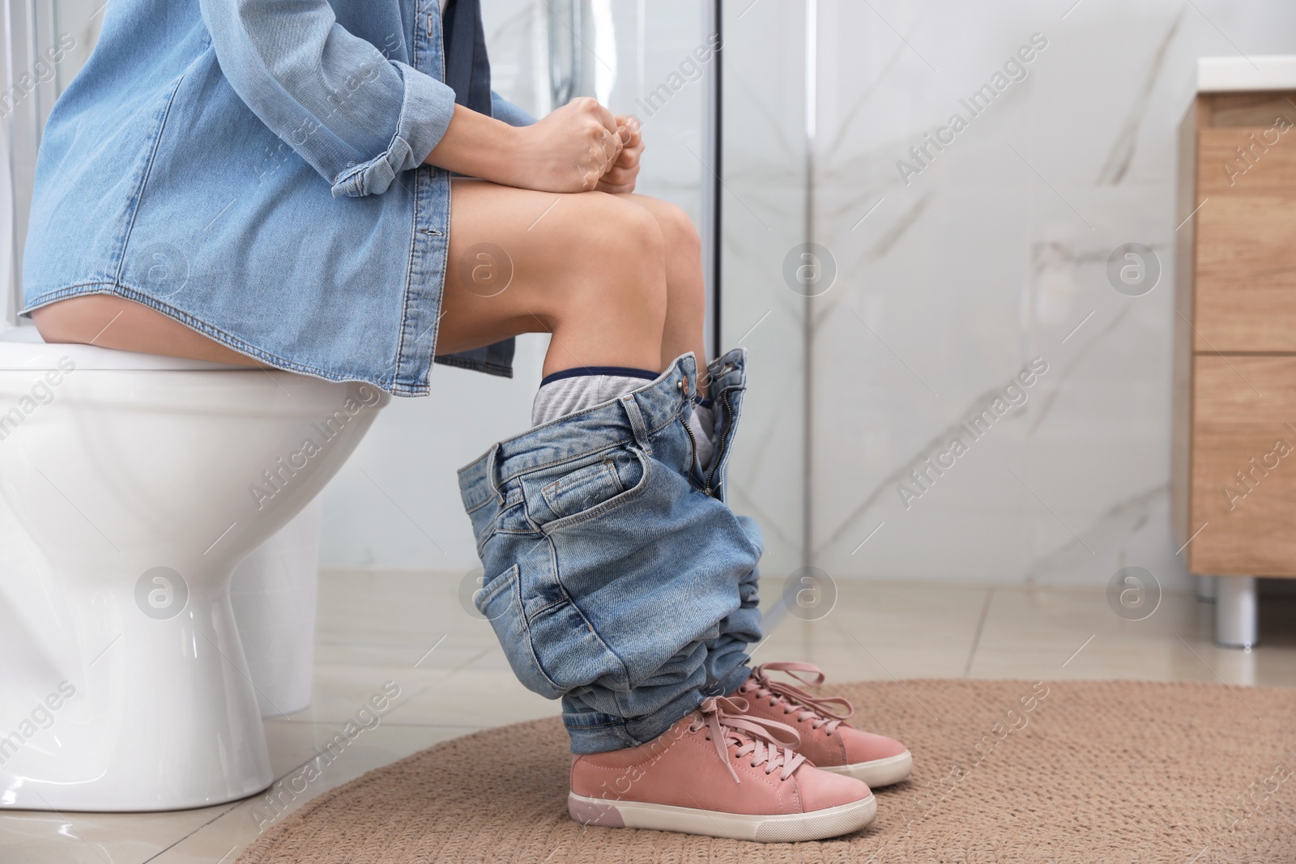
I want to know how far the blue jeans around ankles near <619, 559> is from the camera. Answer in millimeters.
About 1508 millimeters.

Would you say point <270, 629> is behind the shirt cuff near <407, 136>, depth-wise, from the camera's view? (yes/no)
Yes.

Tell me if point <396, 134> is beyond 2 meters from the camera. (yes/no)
No.

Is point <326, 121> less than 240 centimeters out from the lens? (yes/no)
Yes.

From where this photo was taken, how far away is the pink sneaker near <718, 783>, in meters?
About 1.58 meters.

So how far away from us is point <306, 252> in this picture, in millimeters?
About 1518 millimeters.

